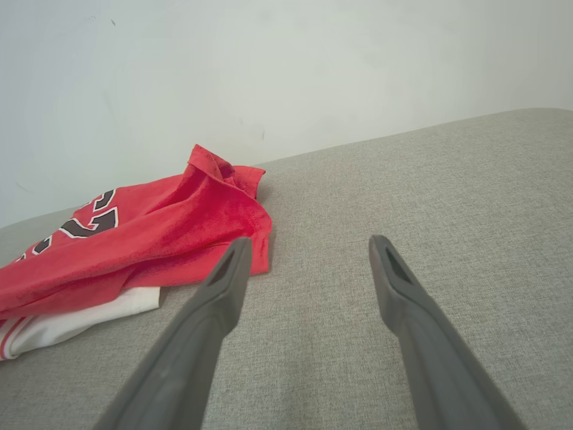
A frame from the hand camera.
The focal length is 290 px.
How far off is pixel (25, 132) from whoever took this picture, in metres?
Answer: 0.675 metres
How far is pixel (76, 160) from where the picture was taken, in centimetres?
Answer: 69.8 centimetres
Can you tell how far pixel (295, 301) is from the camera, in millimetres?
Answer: 197 millimetres
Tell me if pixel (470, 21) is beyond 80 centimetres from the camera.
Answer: no
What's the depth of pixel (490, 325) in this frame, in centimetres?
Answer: 14.5 centimetres
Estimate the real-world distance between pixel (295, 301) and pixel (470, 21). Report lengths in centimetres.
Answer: 57.0 centimetres
